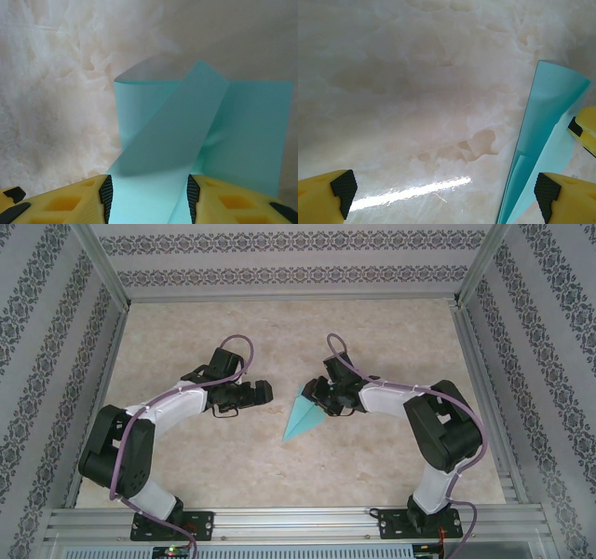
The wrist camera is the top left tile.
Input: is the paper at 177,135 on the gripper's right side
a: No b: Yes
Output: b
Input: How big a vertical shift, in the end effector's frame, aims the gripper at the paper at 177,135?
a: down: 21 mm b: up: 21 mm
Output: b
